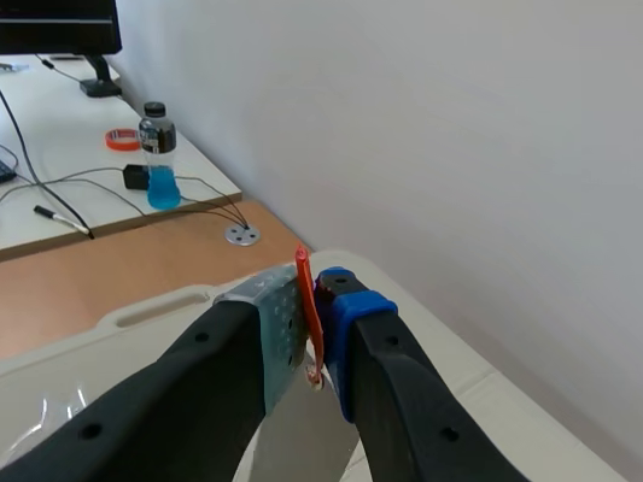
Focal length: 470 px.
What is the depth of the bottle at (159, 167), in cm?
99.7
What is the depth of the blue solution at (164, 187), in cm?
99.5
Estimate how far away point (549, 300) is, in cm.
61.3
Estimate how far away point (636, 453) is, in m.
0.584
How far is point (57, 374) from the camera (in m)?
0.440
